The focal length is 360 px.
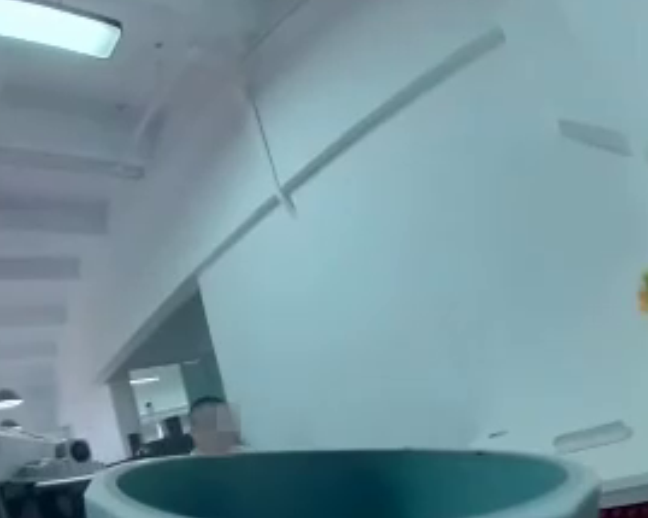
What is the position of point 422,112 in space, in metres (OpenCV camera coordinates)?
(0.390, -0.607, 1.441)

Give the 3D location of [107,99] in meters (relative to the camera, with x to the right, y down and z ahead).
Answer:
(-1.599, -1.226, 2.504)

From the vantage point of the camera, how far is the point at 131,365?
4.08m

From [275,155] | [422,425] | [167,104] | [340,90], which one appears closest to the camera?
[422,425]

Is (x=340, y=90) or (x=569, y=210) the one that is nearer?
(x=569, y=210)

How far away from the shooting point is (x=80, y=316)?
4.40 metres

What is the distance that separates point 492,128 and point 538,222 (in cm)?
38.7

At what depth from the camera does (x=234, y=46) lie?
2.20 meters

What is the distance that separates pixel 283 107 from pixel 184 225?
3.738 feet

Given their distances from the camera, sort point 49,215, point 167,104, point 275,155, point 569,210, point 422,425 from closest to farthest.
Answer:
point 569,210, point 422,425, point 275,155, point 167,104, point 49,215

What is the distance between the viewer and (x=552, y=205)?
1.09 meters

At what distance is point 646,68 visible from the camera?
600 millimetres

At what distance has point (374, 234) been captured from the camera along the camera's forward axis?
1554mm

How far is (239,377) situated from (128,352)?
2238 mm

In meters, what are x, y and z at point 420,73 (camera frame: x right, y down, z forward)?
(0.370, -0.755, 1.398)

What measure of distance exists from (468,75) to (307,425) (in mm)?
1762

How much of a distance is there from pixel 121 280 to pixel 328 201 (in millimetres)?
2710

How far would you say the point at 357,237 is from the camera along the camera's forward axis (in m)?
1.61

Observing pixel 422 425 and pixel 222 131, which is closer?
pixel 422 425

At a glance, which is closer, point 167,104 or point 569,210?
point 569,210

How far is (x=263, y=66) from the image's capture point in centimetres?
207.2

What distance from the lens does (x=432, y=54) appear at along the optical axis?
1.37 metres

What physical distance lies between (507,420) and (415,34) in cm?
156.8
